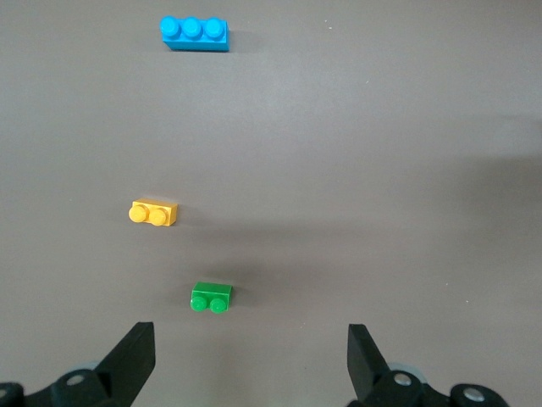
Measured from the fingertips, the block at (189, 34) is 447 millimeters away.
From the fingertips, the distance to the green two-stud brick comes to 399 millimeters.
